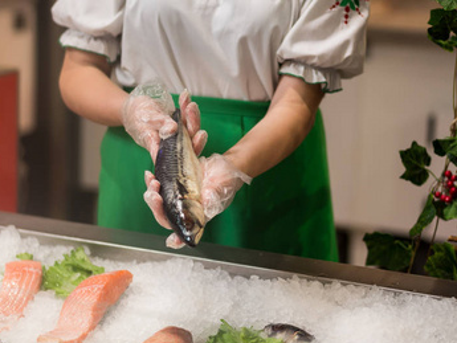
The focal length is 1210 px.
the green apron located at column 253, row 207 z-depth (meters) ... 2.45
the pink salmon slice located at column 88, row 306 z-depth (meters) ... 1.88
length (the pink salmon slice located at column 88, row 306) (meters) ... 0.18
